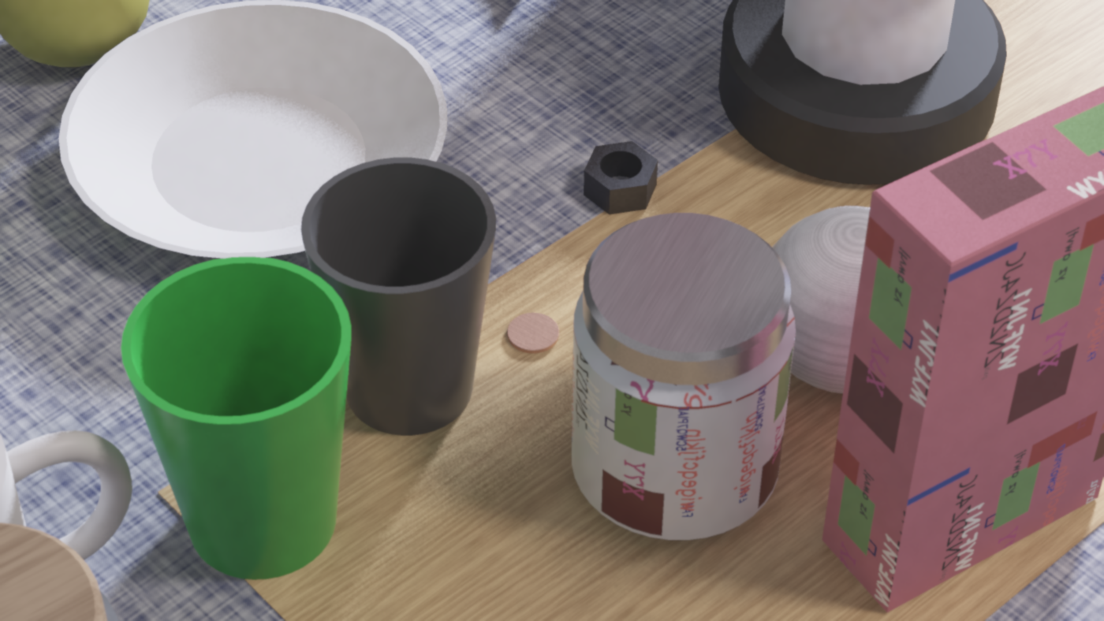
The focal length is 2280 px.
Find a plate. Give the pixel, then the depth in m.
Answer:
[243, 122], 0.921 m

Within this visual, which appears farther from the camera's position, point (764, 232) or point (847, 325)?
point (764, 232)

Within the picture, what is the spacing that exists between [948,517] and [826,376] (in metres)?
0.08

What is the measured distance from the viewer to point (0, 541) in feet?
2.10

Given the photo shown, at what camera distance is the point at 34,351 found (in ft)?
2.75

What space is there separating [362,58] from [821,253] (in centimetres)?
23.9

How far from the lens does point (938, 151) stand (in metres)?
0.89

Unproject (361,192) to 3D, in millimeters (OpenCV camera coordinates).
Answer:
(-66, -41, 790)

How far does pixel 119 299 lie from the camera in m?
0.86

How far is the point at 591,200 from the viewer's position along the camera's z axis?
89.4 cm

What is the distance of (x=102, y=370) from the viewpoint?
0.83 metres

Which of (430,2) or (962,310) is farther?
(430,2)

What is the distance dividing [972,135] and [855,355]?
0.732ft

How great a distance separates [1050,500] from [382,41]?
1.096 feet

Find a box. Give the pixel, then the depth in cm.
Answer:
(975, 357), 68.0 cm

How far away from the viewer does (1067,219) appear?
2.158 ft

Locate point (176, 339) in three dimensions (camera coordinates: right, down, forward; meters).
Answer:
(-0.123, 0.009, 0.746)

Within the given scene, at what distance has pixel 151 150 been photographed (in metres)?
0.91

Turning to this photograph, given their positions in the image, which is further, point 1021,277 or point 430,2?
point 430,2
